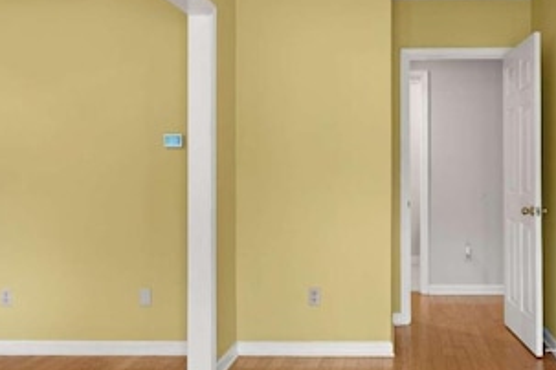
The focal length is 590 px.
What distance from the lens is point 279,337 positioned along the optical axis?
398 cm

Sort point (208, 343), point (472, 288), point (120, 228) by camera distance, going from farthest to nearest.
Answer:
1. point (472, 288)
2. point (120, 228)
3. point (208, 343)

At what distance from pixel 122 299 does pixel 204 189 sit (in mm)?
1182

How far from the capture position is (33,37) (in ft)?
14.2

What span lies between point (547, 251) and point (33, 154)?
3.60 m

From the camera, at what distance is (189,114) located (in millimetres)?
3530

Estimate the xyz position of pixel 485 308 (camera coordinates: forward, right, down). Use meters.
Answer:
(5.05, 1.87, 1.12)

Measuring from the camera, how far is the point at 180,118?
13.6 ft

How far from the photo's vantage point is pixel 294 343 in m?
3.96

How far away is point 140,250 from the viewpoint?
4.19m

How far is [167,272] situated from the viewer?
4.15m

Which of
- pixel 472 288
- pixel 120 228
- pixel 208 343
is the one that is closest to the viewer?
pixel 208 343

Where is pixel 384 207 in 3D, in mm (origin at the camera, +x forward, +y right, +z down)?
(3828, 713, 153)

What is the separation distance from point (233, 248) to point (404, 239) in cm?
137

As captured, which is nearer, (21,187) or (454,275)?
(21,187)

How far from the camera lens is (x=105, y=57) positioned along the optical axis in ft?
13.9

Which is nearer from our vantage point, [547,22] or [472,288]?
[547,22]

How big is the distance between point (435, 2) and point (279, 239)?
86.4 inches

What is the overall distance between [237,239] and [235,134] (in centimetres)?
70

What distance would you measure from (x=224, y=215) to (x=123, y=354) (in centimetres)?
124

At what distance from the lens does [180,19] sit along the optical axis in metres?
4.12

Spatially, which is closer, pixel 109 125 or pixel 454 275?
pixel 109 125

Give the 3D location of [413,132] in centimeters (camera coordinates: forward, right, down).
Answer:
(578, 138, -53)
